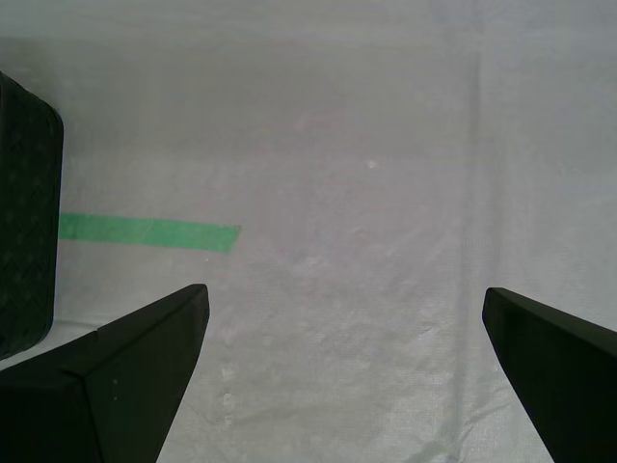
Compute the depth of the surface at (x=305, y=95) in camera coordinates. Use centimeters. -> It's 27.1 cm away.
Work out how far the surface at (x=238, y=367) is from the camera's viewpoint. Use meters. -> 0.263 m or so.
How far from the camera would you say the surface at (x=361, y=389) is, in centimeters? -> I'd say 26.3 cm.
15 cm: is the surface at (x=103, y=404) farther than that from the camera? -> No.
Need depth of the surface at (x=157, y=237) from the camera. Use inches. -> The surface at (x=157, y=237) sits about 10.5 in away.
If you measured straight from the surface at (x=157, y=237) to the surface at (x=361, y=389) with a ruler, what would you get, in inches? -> Roughly 7.1 in in a straight line.
